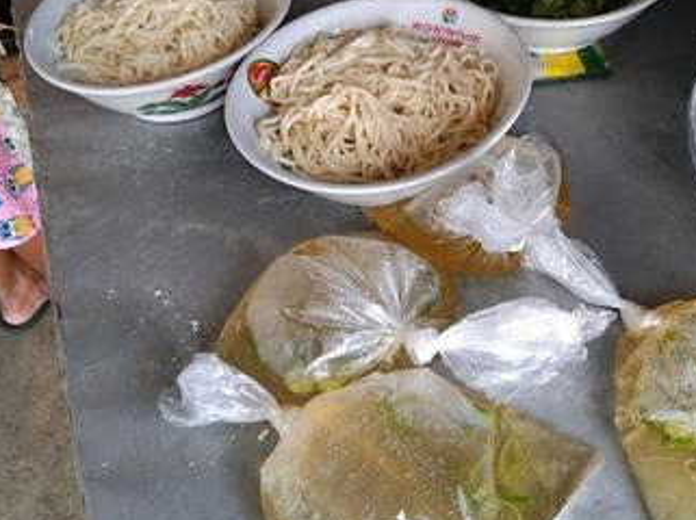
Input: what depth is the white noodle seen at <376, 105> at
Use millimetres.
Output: Somewhere near 799 millimetres.
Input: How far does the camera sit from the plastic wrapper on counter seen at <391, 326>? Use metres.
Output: 0.699 metres or so.
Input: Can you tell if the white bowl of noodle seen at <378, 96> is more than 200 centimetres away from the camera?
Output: no
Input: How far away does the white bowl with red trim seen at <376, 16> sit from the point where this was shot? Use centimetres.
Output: It's about 86.1 centimetres away.
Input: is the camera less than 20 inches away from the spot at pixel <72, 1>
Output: no
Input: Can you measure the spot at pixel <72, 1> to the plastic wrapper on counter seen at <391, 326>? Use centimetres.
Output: That's roughly 37.2 centimetres.
